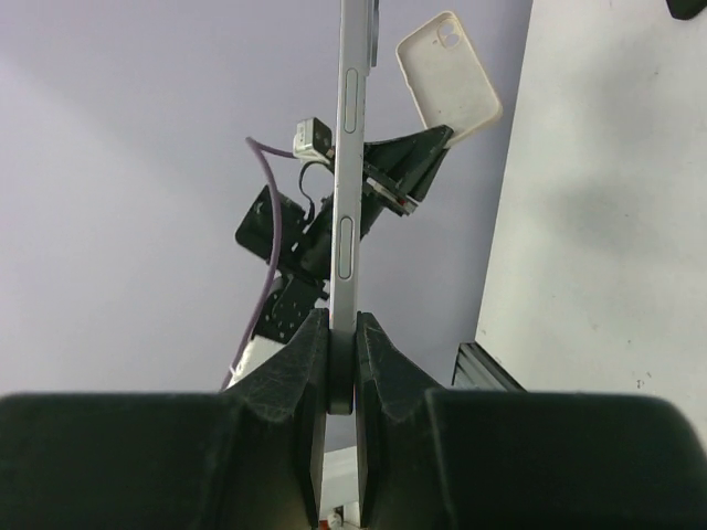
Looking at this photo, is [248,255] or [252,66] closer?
[252,66]

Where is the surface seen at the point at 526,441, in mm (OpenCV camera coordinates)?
(13, 13, 31)

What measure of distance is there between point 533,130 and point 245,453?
709 mm

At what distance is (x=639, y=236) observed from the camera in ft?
1.447

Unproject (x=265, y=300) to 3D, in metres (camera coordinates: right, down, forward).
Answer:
(-0.093, 0.040, 0.471)

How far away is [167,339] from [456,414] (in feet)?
2.680

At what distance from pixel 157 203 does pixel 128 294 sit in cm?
16.6

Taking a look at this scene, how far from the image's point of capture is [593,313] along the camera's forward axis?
498 mm

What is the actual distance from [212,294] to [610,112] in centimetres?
64.3

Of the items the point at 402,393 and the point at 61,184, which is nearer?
the point at 402,393

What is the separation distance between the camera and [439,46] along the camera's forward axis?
46.9cm

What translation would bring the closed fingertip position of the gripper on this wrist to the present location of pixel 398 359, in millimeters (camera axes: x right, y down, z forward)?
(13, 2, -53)

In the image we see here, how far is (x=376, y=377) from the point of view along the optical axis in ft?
0.280

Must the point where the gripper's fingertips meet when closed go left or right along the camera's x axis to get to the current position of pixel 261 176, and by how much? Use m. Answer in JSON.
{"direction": "left", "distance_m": 0.147}

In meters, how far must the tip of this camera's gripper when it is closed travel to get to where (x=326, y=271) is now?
0.325

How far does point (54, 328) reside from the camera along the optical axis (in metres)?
0.736

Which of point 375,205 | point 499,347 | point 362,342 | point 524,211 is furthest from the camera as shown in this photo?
point 499,347

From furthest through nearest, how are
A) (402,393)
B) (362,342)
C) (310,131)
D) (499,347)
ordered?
1. (499,347)
2. (310,131)
3. (362,342)
4. (402,393)

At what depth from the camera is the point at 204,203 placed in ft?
2.371

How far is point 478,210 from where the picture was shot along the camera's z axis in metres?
0.794

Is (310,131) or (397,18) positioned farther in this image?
(397,18)

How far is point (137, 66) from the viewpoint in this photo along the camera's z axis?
2.173 feet

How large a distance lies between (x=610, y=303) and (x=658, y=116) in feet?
0.645

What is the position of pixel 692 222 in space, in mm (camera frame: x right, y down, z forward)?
(305, -37, 384)

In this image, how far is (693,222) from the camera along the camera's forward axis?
38.3cm

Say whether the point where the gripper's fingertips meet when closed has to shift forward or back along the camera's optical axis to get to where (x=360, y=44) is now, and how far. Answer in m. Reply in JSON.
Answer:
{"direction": "back", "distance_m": 0.020}
